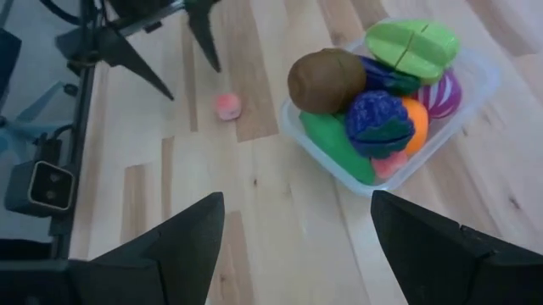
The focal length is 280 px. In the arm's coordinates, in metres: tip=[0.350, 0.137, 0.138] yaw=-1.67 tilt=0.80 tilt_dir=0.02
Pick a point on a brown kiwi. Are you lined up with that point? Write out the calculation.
Brown kiwi: pixel (327, 80)
Spot straight below the gripper: (305, 246)
Offset right in the image ≈ 0.024 m
Offset up in the image ≈ 0.115 m
Image right, in the arm's axes = (cos(yaw), sin(yaw)) = (cos(-1.67), sin(-1.67)) = (-0.099, -0.995)
Image up, in the arm's axes = (-sin(yaw), cos(yaw)) = (0.995, -0.099)
Move = offset right × image right + offset up × image up = 0.024 × (-0.099, -0.995) + 0.115 × (0.995, -0.099) = (0.112, -0.035) m
New position = tip + move = (0.350, 0.137) + (0.112, -0.035) = (0.462, 0.102) m
Length of the move = √(0.112² + (-0.035)²) = 0.117 m
Lined up (within 0.02 m)? 0.117 ≥ 0.02, so no
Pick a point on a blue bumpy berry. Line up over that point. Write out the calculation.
Blue bumpy berry: pixel (379, 118)
Spot straight below the gripper: (305, 246)
Offset right in the image ≈ 0.056 m
Offset up in the image ≈ 0.074 m
Image right, in the arm's axes = (cos(yaw), sin(yaw)) = (cos(-1.67), sin(-1.67)) = (-0.099, -0.995)
Image up, in the arm's axes = (-sin(yaw), cos(yaw)) = (0.995, -0.099)
Move = offset right × image right + offset up × image up = 0.056 × (-0.099, -0.995) + 0.074 × (0.995, -0.099) = (0.068, -0.063) m
New position = tip + move = (0.350, 0.137) + (0.068, -0.063) = (0.418, 0.074) m
Length of the move = √(0.068² + (-0.063)²) = 0.093 m
Lined up to begin with (within 0.02 m)? 0.093 ≥ 0.02, so no
